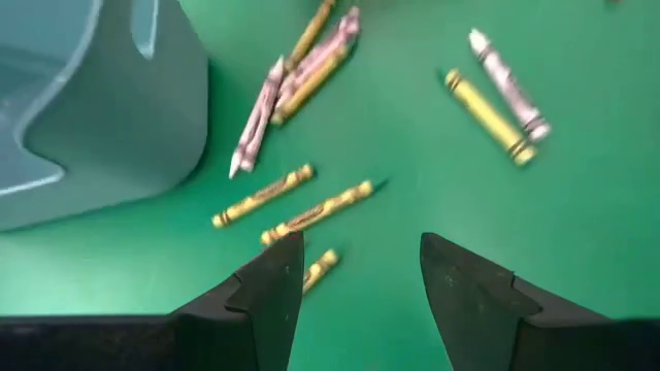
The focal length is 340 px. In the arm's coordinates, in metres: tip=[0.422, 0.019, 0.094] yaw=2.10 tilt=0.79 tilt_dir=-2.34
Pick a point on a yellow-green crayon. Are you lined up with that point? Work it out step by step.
Yellow-green crayon: at (517, 145)
Spot straight below the gripper: (394, 283)
Gap right in the picture: about 0.079 m
Gap up in the picture: about 0.078 m
Picture right, in the arm's axes = (cos(yaw), sin(yaw)) = (cos(2.10), sin(2.10)) = (-0.505, 0.863)
Picture up, in the arm's axes = (-sin(yaw), cos(yaw)) = (-0.863, -0.505)
Move = gap right * picture right + gap up * picture up = 0.079 * (-0.505, 0.863) + 0.078 * (-0.863, -0.505) = (-0.107, 0.029) m
Goal = tip + move = (0.422, 0.019) + (-0.107, 0.029) = (0.315, 0.048) m
Length of the move = sqrt((-0.107)^2 + 0.029^2) = 0.111 m
Lined up (within 0.02 m)? 0.111 >= 0.02, so no
